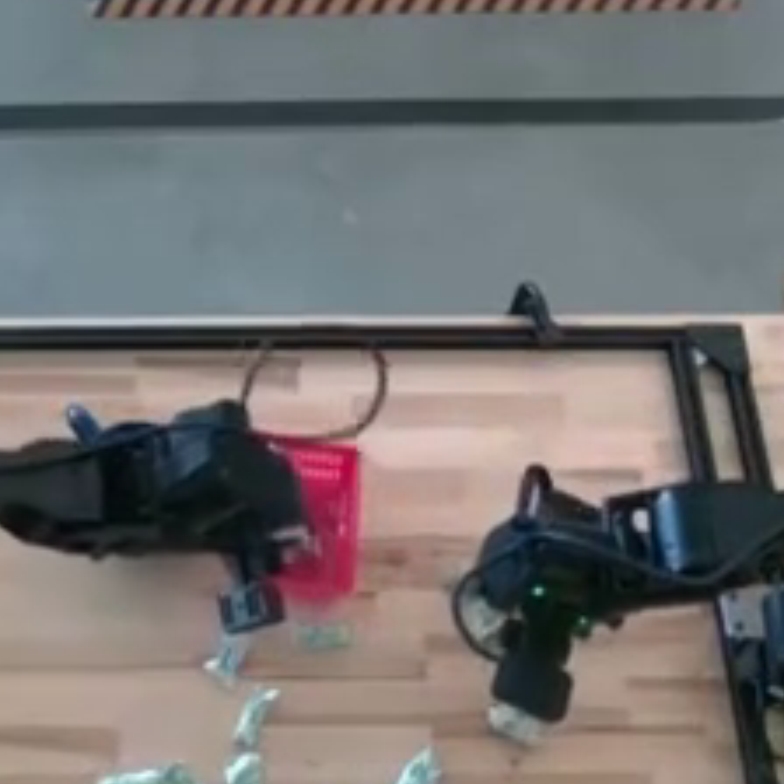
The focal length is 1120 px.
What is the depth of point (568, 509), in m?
0.922
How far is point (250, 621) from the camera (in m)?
0.877
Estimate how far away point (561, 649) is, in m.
0.896
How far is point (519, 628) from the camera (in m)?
0.910
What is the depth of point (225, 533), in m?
0.850
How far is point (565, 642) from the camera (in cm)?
89.9
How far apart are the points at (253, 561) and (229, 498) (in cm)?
14.0
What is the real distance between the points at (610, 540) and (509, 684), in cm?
15.1
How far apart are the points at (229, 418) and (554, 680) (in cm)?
32.9
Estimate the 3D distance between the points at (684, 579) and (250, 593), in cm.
31.9
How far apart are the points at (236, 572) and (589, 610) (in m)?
0.273
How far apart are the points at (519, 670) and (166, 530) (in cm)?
29.6
